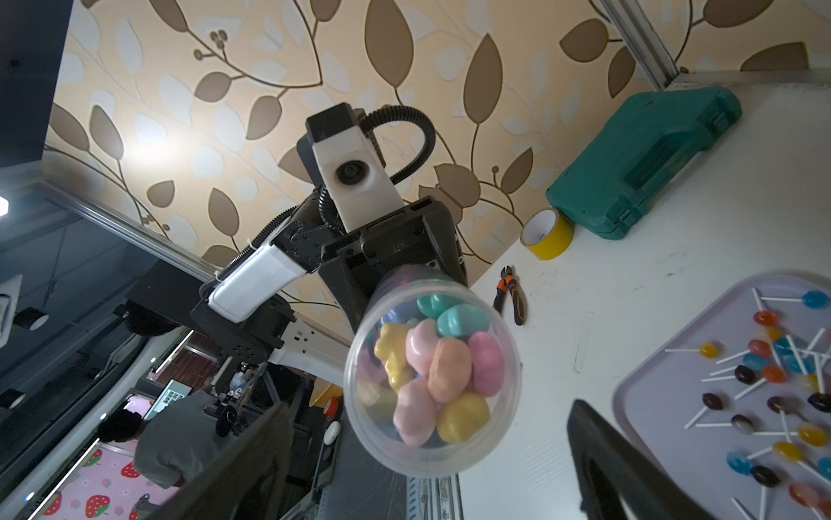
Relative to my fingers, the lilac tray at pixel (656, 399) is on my right.
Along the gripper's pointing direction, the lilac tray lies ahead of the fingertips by sixteen centimetres.
